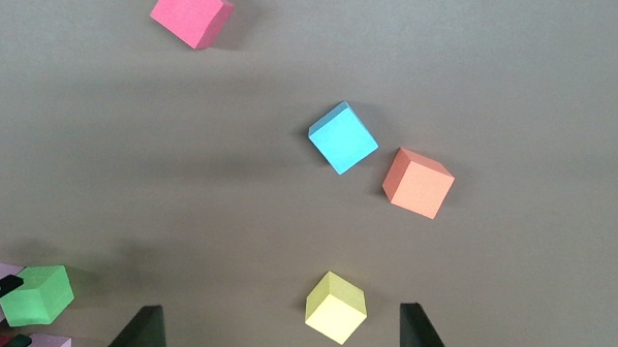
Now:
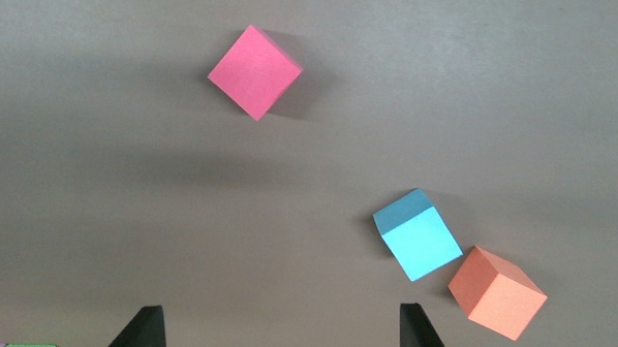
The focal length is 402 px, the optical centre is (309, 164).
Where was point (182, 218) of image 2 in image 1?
[152, 145]
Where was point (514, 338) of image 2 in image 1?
[431, 216]
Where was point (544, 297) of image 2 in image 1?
[452, 179]
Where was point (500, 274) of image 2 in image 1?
[413, 161]
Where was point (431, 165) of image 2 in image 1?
[352, 80]
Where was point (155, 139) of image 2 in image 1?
[121, 80]
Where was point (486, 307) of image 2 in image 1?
[404, 191]
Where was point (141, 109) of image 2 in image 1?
[106, 55]
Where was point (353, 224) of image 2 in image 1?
[291, 137]
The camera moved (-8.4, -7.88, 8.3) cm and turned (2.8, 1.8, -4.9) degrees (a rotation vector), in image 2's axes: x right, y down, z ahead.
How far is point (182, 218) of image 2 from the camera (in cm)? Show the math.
In image 1: (152, 145)
Lens distortion: small
Corrected for the turn = (152, 145) rotated by (-2.8, -1.8, 4.9) degrees = (139, 150)
Parallax in y = 150 - 218 = -68 px
Pixels from centre = 150 - 164 = -14 px
Depth = (focal length * move down - pixels from centre * move ahead) / parallax = (402 * (-7.88) - (-14) * 8.3) / (-68) = (-3167.76 - (-116.2)) / (-68) = -3051.56 / (-68) = 44.9 cm
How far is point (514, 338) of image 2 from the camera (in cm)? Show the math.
In image 1: (431, 216)
Lens distortion: small
Corrected for the turn = (431, 216) rotated by (-2.8, -1.8, 4.9) degrees = (413, 245)
Parallax in x = 413 - 514 = -101 px
Pixels from centre = 413 - 309 = 104 px
Depth = (focal length * move right - pixels from centre * move ahead) / parallax = (402 * (-8.4) - 104 * 8.3) / (-101) = (-3376.8 - 863.2) / (-101) = -4240 / (-101) = 42.0 cm
